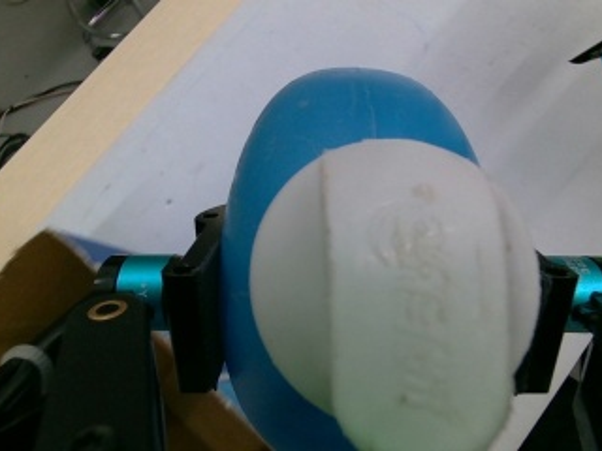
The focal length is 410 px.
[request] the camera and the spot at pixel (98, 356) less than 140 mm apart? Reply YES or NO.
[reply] YES
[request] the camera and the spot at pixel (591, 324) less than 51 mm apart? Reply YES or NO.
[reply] NO
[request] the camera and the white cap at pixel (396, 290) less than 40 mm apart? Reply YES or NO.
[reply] NO
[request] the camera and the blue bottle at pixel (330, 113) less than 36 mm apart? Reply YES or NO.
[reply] NO
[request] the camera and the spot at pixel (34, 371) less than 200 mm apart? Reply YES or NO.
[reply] YES
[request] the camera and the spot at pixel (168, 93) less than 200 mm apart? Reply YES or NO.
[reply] NO
